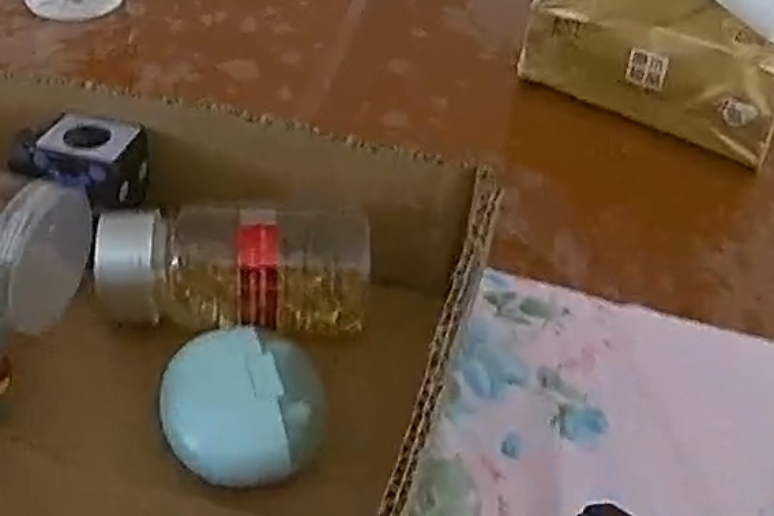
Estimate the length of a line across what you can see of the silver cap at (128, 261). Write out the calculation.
Actual span ≈ 3.8 cm
Opposite edges: (124, 322), (132, 211)
Span in pixels = √((132 − 124)² + (322 − 211)²) = 111 px
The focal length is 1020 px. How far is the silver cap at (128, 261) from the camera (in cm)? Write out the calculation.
Distance from the camera = focal length × actual span / span in pixels = 1020 × 3.8 / 111 = 34.9 cm
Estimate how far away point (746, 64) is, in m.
0.424
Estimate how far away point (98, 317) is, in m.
0.369
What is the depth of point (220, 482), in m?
0.309
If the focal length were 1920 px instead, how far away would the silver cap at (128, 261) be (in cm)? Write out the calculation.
Distance from the camera = focal length × actual span / span in pixels = 1920 × 3.8 / 111 = 65.7 cm
